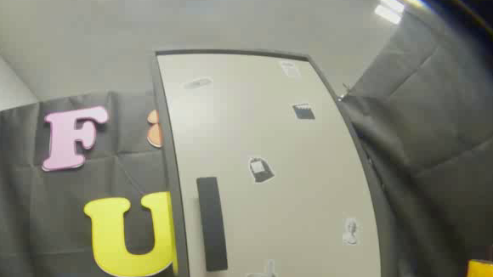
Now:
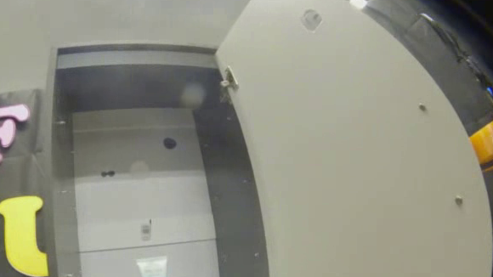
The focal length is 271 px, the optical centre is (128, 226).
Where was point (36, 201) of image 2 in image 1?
[124, 203]
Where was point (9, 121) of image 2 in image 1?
[89, 123]
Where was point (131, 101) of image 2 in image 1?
hidden
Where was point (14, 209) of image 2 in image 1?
[101, 210]
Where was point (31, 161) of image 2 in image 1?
[115, 163]
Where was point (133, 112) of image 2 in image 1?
hidden
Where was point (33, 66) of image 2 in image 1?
[95, 69]
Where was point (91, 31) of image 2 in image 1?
[150, 33]
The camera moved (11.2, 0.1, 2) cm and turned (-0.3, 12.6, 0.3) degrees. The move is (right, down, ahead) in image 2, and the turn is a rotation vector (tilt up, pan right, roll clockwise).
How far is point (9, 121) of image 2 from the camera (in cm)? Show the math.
Same point in image 1: (89, 123)
Lens distortion: too large to triangulate
Depth by eye ≈ 106.7 cm
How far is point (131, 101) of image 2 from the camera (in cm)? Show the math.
Same point in image 1: hidden, so can't triangulate
Depth by eye ≈ 72.5 cm
